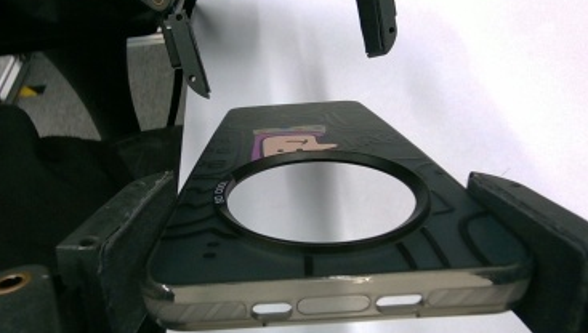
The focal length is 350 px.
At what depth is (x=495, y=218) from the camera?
0.081 metres

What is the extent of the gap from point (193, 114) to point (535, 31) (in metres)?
0.317

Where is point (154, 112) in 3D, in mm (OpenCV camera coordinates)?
(-457, -175, 1130)

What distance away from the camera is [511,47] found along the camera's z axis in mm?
311

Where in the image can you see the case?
[326,247]

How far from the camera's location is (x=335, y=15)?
1.126 ft

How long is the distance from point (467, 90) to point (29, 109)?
137.6 centimetres

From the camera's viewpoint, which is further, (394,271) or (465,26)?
(465,26)

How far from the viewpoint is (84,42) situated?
1.210ft

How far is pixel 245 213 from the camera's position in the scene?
0.749 ft

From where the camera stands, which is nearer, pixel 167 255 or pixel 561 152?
pixel 167 255

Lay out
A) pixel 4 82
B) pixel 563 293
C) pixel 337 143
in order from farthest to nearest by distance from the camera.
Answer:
pixel 4 82 → pixel 337 143 → pixel 563 293

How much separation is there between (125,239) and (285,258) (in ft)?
0.102

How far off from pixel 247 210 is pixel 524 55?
0.274 meters

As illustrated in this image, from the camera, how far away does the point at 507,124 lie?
0.867ft

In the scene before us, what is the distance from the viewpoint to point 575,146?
0.251 m

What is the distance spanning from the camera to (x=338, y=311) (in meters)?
0.066

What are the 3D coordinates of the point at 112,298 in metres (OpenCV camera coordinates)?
(-0.033, 0.024, 0.062)
